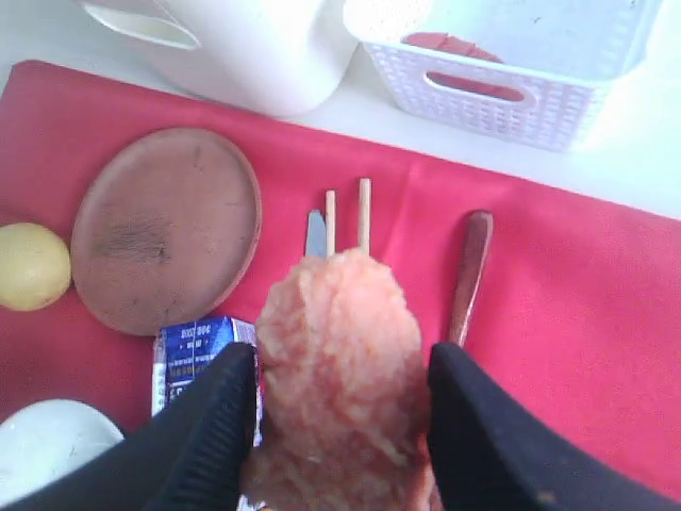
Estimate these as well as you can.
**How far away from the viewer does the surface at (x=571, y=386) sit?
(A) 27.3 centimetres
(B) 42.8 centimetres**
A

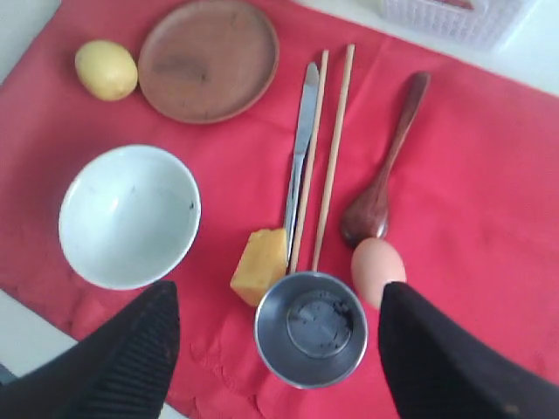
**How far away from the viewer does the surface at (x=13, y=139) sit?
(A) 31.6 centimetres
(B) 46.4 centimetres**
B

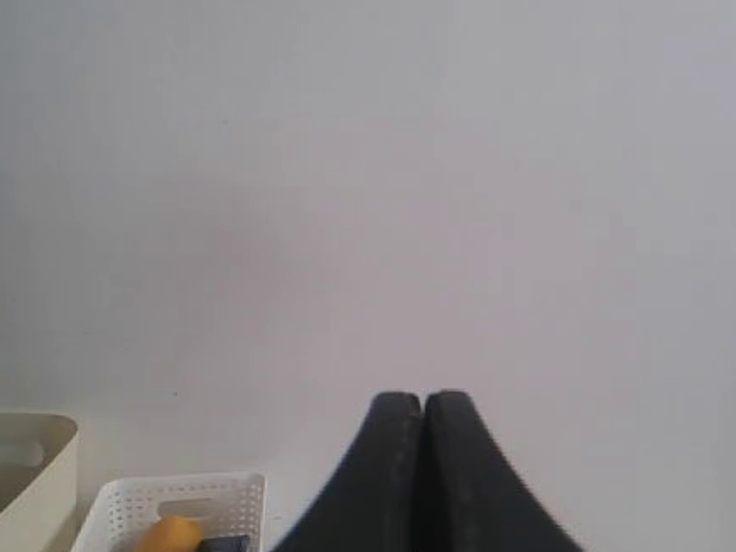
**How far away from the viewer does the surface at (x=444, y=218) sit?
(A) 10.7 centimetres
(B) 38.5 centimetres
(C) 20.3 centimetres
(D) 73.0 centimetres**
D

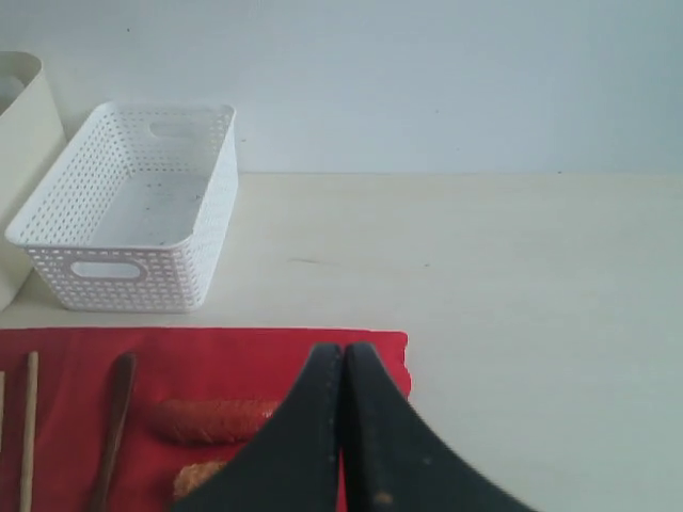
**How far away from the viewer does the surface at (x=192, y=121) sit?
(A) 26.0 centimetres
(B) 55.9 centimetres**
B

